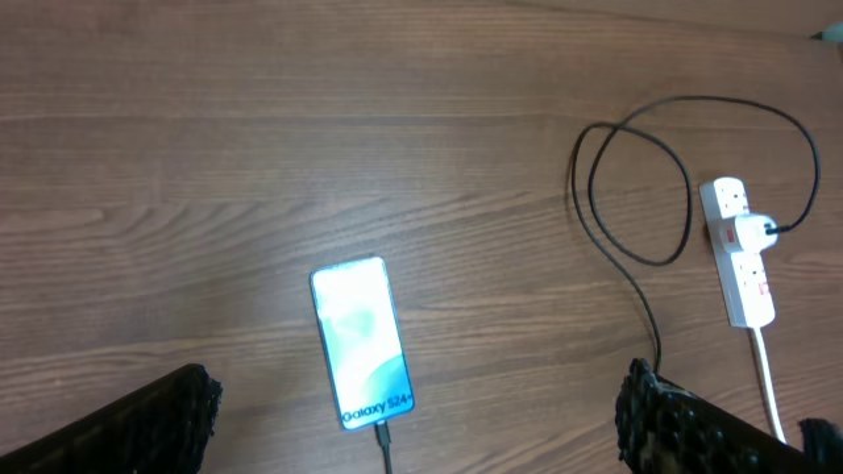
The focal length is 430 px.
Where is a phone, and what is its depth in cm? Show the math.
Location: (352, 295)
Edge pixels: (345, 262), (379, 421)
Span in pixels = √((379 − 345)² + (421 − 262)²) = 163 px
True span ≈ 15.9 cm
Distance from the camera = focal length × true span / span in pixels = 430 × 15.9 / 163 = 41.9 cm
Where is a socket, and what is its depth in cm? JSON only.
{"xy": [747, 296], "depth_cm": 57.3}
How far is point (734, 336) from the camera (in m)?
0.589
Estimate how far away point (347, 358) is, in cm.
42.0
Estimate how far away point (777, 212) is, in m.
0.657
